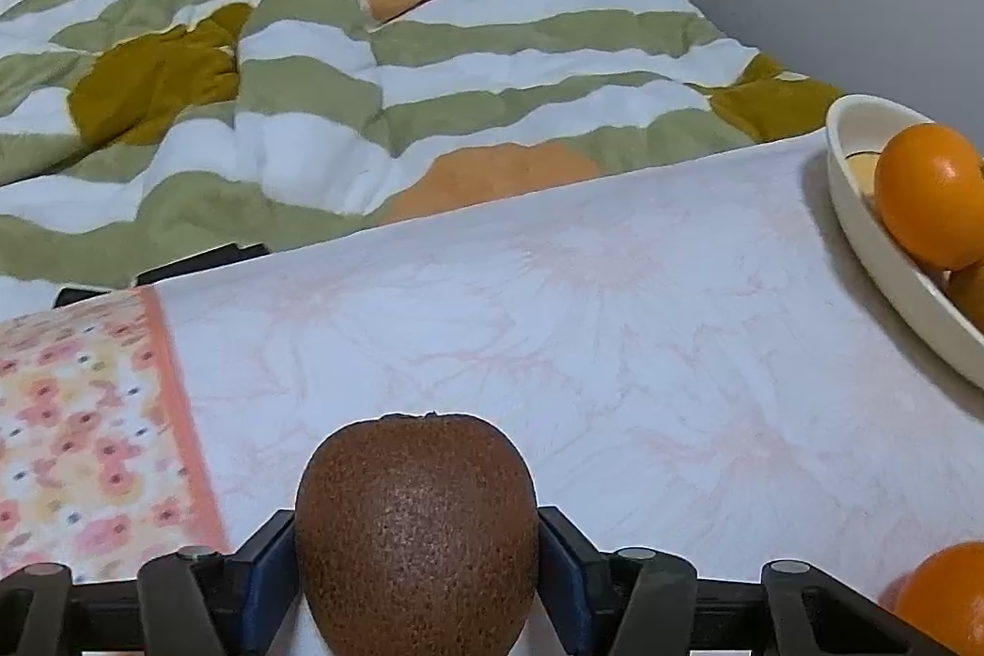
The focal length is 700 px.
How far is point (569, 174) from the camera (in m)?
0.481
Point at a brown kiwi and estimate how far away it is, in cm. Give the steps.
Location: (416, 519)
Edge pixels: (299, 562), (536, 557)
Size in the image = sqrt((536 - 299)^2 + (562 - 557)^2) = 237 px
True size ≈ 4.7 cm
Depth = focal length * true size / size in the image = 700 * 4.7 / 237 = 13.9 cm
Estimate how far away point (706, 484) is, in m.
0.193
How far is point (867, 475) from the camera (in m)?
0.204
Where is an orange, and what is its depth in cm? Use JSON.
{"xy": [933, 188], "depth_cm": 19.7}
